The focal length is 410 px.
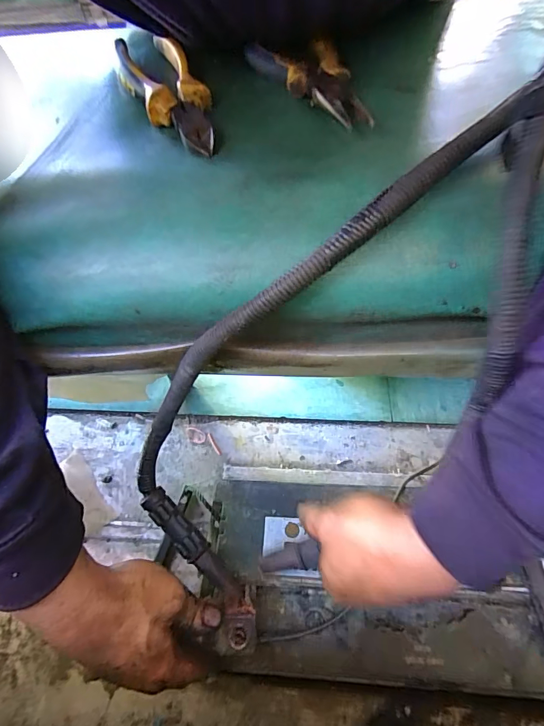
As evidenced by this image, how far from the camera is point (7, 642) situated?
0.419 metres

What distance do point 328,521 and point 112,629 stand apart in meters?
0.157

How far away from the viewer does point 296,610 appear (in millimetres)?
370

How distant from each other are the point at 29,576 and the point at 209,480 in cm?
27.9

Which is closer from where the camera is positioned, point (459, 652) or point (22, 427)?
point (22, 427)

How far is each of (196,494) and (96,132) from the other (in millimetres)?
383

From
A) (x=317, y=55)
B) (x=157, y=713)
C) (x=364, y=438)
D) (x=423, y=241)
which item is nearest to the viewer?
(x=423, y=241)

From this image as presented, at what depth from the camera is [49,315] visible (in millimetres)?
252

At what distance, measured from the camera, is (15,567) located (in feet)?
0.766

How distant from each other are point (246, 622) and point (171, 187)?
1.104ft

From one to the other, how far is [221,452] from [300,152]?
1.232ft

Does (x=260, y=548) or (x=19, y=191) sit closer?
(x=19, y=191)

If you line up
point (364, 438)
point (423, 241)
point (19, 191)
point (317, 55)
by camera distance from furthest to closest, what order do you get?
point (364, 438)
point (317, 55)
point (19, 191)
point (423, 241)

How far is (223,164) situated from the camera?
25.8 centimetres

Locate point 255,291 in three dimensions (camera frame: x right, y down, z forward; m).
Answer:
(-0.010, -0.041, 0.238)

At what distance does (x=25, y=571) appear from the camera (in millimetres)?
235

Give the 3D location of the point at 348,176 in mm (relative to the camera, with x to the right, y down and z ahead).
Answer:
(45, -110, 241)

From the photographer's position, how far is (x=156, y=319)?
0.833 ft

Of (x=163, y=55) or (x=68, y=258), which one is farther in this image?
(x=163, y=55)

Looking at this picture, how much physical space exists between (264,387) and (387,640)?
31.7 cm

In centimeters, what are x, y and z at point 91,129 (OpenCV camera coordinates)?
(-13.0, -16.8, 29.3)

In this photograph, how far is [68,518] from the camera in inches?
10.40

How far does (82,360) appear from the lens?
0.279 m
